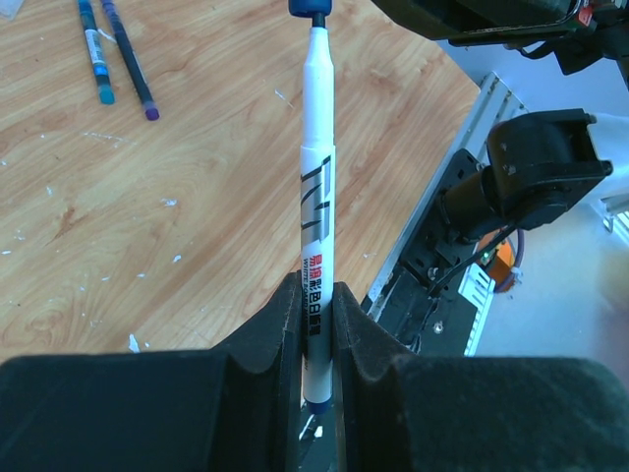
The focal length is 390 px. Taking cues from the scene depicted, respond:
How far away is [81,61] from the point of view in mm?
284

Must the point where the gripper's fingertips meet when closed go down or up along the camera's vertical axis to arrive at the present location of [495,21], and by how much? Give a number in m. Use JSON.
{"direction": "up", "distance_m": 0.086}

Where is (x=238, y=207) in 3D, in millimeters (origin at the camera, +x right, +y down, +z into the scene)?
(-66, -25, 307)

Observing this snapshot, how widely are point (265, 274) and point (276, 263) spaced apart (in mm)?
14

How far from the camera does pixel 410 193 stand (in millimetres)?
410

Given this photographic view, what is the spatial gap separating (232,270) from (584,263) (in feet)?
1.648

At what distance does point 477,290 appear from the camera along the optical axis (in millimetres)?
406

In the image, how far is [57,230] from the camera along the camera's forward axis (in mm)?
240

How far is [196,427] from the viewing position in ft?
0.117

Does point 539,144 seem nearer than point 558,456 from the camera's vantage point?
No

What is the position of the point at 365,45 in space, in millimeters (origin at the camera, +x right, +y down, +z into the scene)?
(54, -234, 460)

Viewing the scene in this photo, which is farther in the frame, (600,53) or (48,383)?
(600,53)

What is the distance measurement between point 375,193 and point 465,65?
0.358m

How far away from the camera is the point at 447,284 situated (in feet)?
1.241

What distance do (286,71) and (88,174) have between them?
21.4 centimetres

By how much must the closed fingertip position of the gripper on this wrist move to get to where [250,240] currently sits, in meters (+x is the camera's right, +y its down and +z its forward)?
(-0.055, -0.018, 0.153)

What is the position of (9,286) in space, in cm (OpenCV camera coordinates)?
(-18.0, 2.7, 21.9)

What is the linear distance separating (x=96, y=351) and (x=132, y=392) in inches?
9.32

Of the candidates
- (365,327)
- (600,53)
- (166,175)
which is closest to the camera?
(365,327)

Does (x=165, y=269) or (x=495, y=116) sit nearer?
(x=165, y=269)

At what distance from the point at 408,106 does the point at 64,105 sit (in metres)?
0.352

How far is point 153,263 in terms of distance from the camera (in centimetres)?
26.2

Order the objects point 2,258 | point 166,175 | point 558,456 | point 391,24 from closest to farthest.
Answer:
point 558,456 < point 2,258 < point 166,175 < point 391,24

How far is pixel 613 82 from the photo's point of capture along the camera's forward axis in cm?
53.2

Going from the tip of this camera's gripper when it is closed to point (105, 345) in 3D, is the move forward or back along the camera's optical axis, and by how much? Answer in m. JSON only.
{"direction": "forward", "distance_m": 0.083}

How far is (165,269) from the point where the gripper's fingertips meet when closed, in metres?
0.156

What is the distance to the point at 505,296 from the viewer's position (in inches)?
16.80
